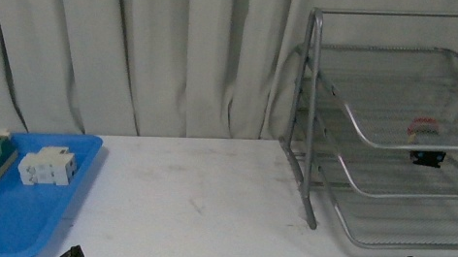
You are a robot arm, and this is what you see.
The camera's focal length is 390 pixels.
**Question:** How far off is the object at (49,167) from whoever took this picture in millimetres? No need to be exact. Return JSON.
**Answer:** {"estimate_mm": 601}

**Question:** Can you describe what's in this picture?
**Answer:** A white tabletop in front of a pale curtain holds a blue tray with a whitish object in it on the left and a tiered metal wire rack with a dark and reddish item on the right.

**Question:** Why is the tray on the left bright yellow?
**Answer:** The tray on the left is actually blue, not yellow.

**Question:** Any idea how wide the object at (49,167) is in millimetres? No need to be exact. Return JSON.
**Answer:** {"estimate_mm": 87}

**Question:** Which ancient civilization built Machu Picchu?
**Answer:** Machu Picchu was built by the Inca, in the 15th century.

